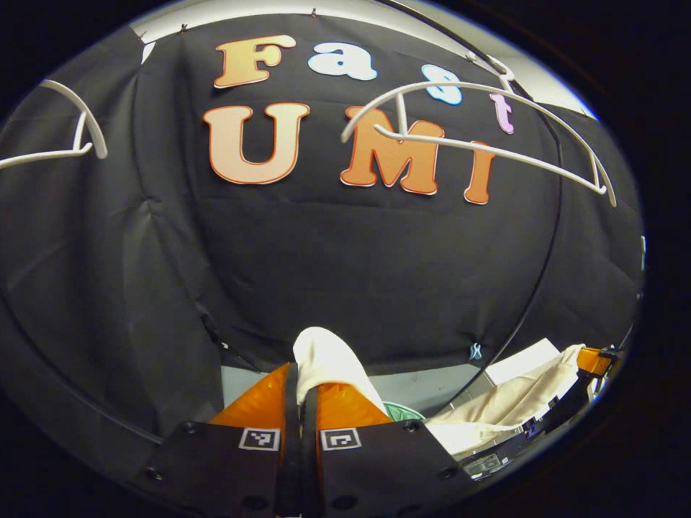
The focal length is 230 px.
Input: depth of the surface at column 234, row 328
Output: 99.4 cm.
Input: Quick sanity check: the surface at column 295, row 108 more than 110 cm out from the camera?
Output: No.
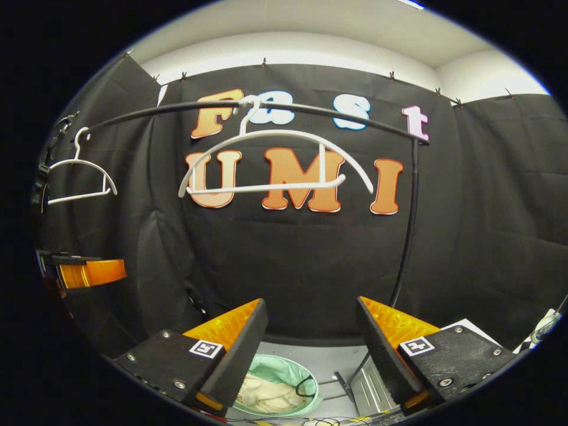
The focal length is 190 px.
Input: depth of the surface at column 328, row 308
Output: 105.0 cm.
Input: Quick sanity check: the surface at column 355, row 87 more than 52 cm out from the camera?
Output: Yes.
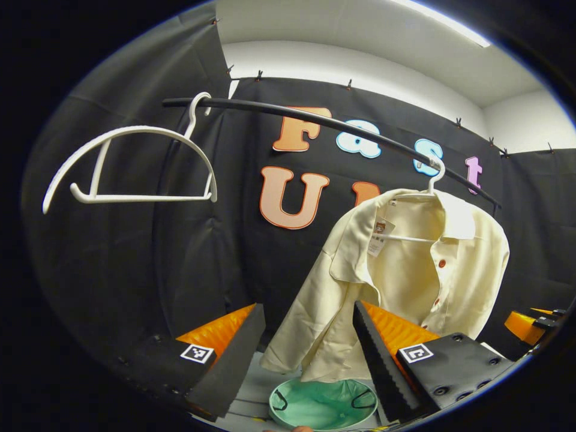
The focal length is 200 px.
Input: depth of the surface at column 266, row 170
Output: 95.3 cm.
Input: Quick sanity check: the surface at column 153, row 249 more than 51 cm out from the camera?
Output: No.
